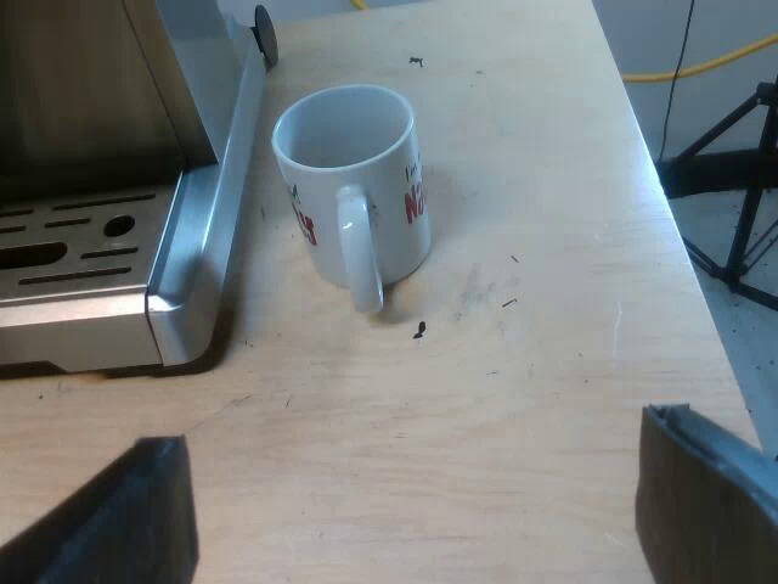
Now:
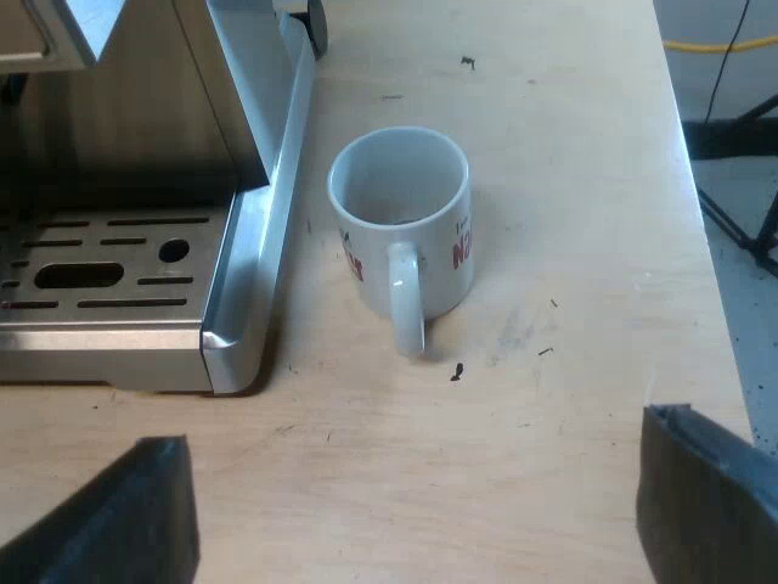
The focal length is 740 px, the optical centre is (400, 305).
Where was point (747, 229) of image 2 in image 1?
[716, 259]
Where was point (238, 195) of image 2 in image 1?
[185, 173]
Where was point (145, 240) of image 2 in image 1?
[89, 219]
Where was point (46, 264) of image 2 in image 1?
out of view
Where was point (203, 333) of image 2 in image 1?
[148, 297]
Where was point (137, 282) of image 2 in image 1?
[81, 257]
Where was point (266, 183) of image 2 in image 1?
[215, 162]
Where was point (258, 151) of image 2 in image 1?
[205, 130]
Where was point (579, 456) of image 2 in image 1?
[551, 396]
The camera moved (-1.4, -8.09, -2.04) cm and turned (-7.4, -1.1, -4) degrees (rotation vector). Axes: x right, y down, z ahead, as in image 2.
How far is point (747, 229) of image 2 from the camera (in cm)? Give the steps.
In image 1: (716, 259)
Lens distortion: small
Without the rotation = (716, 259) rotated by (7.4, 1.1, 4) degrees = (744, 184)
Parallax in y = 184 - 229 = -45 px
Pixels from centre = 184 - 305 = -121 px
Depth = (focal length * move down - pixels from centre * move ahead) / parallax = (740 * (-8.09) - (-121) * (-2.04)) / (-45) = (-5986.6 - 246.84) / (-45) = -6233.44 / (-45) = 138.5 cm
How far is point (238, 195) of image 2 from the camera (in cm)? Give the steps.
In image 1: (185, 173)
Lens distortion: small
Without the rotation = (185, 173) rotated by (7.4, 1.1, 4) degrees = (207, 58)
Parallax in y = 58 - 195 = -137 px
Pixels from centre = 58 - 305 = -247 px
Depth = (focal length * move down - pixels from centre * move ahead) / parallax = (740 * (-8.09) - (-247) * (-2.04)) / (-137) = (-5986.6 - 503.88) / (-137) = -6490.48 / (-137) = 47.4 cm
